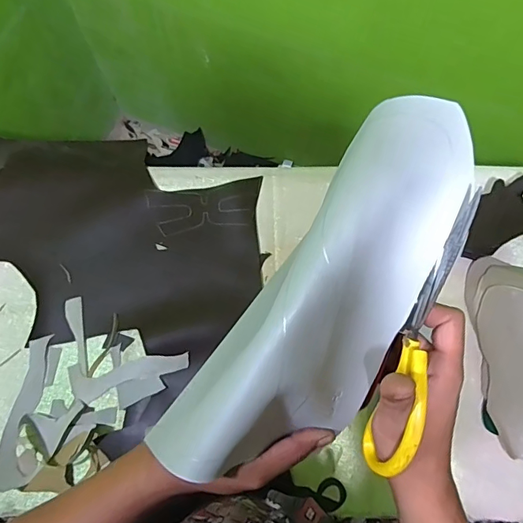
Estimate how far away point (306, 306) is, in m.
0.292
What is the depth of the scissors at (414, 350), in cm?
31.7
